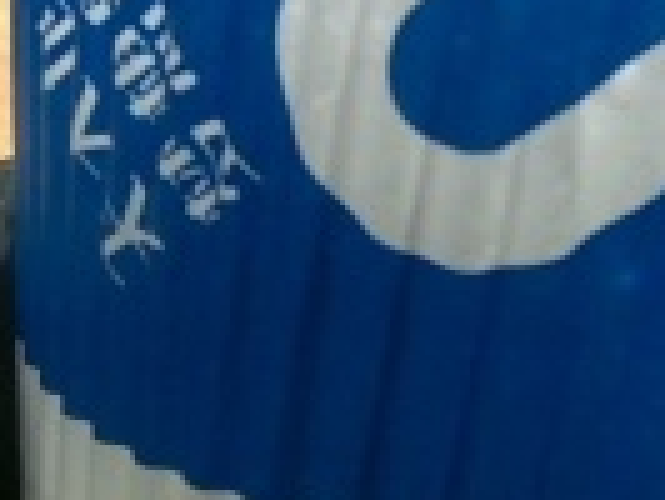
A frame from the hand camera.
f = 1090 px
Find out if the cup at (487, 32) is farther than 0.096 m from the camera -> no
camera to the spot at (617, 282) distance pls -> Roughly 5.6 cm.
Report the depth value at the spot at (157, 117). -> Depth: 5.9 cm.
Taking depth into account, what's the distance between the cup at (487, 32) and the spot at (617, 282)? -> Approximately 1.5 cm.
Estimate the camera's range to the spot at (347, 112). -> Approximately 5.5 cm.
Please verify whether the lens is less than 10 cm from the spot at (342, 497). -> yes
